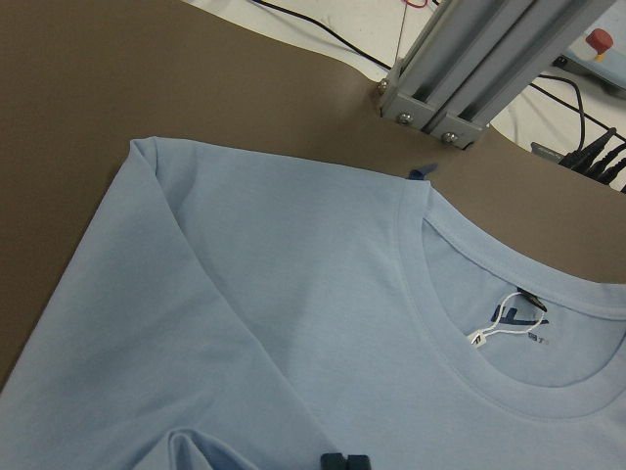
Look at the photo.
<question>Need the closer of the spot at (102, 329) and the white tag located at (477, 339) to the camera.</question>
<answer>The spot at (102, 329), it seems.</answer>
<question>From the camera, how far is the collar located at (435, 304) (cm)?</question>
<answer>25.3 cm or so.</answer>
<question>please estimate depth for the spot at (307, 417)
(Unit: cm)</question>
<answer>Somewhere near 18.3 cm.</answer>
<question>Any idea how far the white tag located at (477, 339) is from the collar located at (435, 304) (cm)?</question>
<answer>About 3.0 cm, straight-line.</answer>
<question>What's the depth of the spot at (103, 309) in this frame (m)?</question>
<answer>0.190 m or so.</answer>
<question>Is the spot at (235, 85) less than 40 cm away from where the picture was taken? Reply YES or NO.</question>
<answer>YES</answer>
